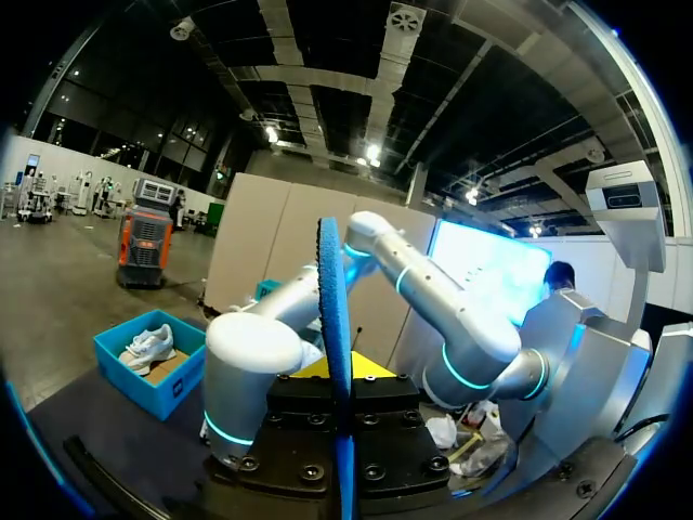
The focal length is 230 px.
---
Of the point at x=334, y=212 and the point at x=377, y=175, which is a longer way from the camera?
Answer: The point at x=377, y=175.
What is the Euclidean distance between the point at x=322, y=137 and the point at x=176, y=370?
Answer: 6.68 m.
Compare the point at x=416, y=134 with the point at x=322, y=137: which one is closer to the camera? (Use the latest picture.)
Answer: The point at x=416, y=134.
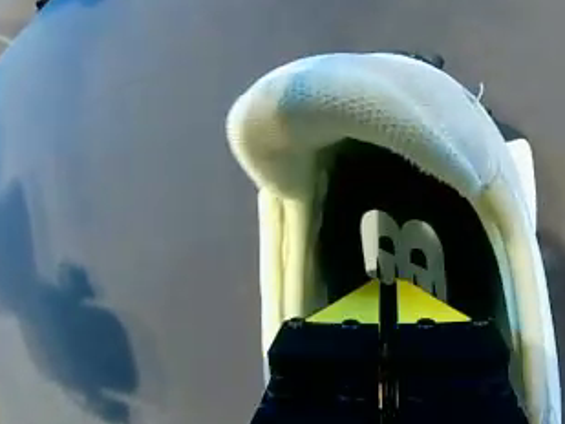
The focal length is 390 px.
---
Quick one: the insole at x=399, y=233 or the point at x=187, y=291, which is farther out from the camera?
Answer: The point at x=187, y=291.
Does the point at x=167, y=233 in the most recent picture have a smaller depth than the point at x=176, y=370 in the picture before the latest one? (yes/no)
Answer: Yes.
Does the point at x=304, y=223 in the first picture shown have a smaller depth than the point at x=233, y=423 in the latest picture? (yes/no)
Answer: No.
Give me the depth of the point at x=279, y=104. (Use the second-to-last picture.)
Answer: 4.88 m.
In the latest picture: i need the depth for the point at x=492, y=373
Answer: 0.07 m.
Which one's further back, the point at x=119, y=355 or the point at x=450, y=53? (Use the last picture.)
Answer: The point at x=119, y=355.
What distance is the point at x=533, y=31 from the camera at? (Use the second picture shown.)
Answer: 0.14 m.
